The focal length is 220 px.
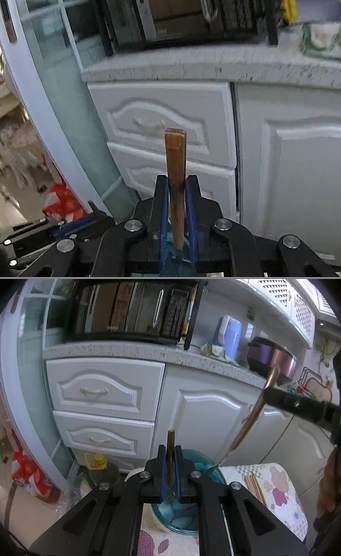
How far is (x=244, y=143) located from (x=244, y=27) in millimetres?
259

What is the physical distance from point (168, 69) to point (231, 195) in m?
0.360

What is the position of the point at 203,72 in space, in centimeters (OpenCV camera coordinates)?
(6.5, -12.8, 40.8)

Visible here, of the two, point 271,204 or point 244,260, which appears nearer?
point 244,260

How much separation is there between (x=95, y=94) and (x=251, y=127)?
46.2cm

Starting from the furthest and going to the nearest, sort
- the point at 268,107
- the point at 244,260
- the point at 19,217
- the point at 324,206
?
the point at 19,217
the point at 324,206
the point at 268,107
the point at 244,260

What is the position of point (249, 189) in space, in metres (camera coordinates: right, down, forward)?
(0.211, 0.138, 0.551)

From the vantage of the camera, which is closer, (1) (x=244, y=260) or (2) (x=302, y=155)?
(1) (x=244, y=260)

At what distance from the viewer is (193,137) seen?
0.525 meters

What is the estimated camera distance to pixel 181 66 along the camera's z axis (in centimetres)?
42.7

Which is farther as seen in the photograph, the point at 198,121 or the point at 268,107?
the point at 198,121

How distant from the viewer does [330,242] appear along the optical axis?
1.605 ft

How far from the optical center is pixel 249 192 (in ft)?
1.831

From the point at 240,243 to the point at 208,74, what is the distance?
0.376 meters

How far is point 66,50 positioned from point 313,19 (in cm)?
84.9

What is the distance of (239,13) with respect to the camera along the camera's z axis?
0.393 m

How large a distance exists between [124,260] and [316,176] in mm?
491

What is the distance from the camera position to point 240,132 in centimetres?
46.8

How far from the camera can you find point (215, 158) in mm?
526

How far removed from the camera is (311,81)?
0.300 metres

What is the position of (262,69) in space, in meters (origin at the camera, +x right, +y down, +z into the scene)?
(0.158, -0.117, 0.339)

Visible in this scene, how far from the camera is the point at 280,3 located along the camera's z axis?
47.0 cm

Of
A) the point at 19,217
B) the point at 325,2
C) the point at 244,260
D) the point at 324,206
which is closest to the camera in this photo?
the point at 244,260
